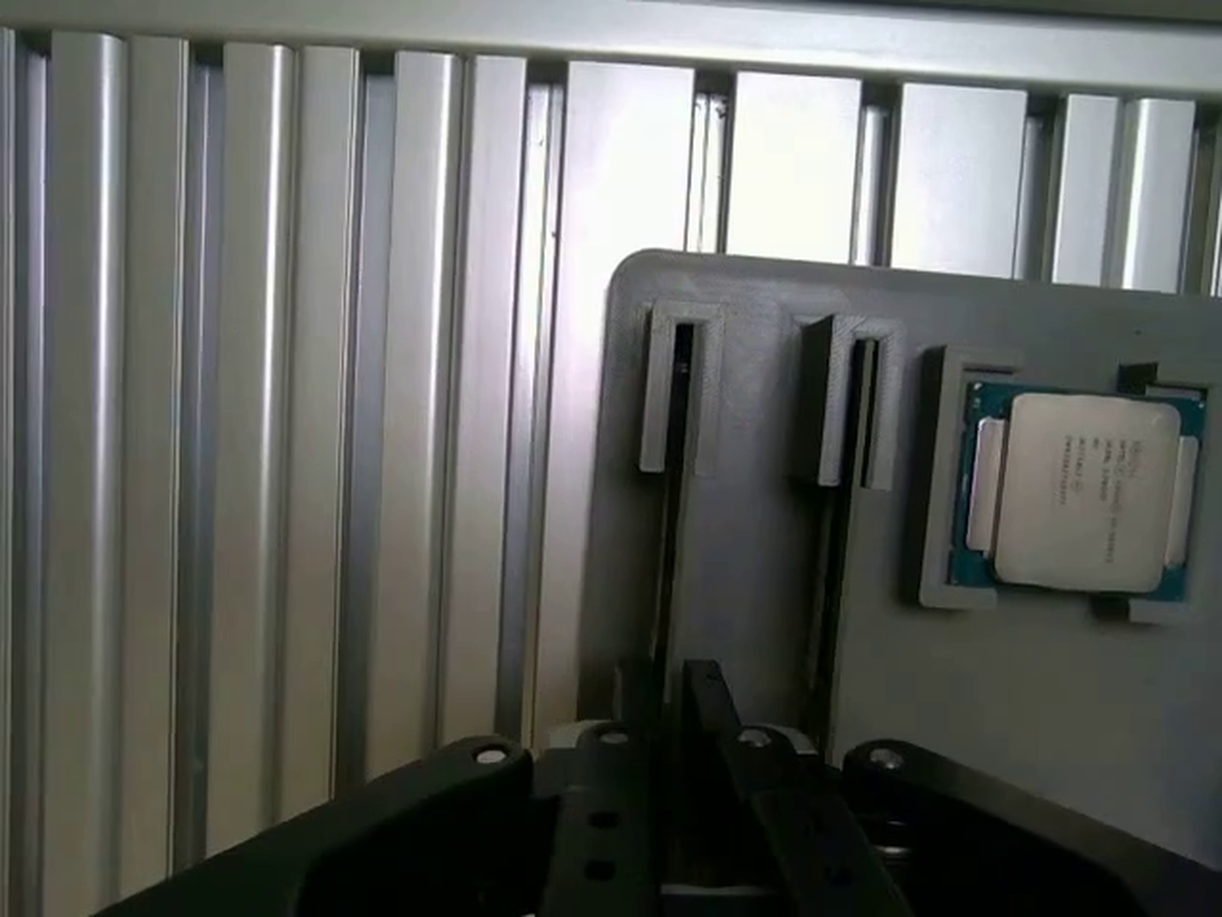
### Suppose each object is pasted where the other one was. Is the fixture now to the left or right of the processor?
right

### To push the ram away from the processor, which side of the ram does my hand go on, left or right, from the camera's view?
right

